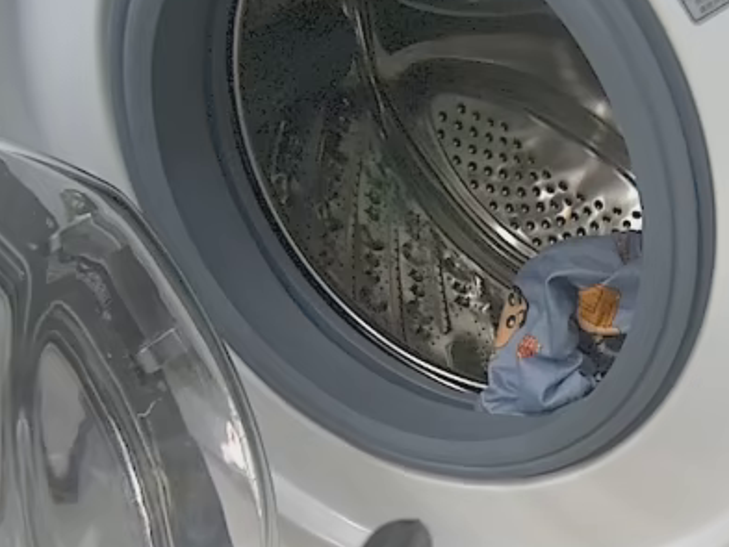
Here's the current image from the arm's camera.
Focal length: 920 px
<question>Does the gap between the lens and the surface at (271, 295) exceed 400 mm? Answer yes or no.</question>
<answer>yes</answer>
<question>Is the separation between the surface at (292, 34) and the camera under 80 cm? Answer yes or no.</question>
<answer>yes</answer>
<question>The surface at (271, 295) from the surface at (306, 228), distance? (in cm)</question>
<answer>approximately 5.8 cm</answer>
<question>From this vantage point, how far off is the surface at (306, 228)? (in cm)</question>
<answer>approximately 58.3 cm</answer>
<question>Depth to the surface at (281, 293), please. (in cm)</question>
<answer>approximately 54.9 cm</answer>
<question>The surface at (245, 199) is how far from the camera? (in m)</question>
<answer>approximately 0.545 m</answer>
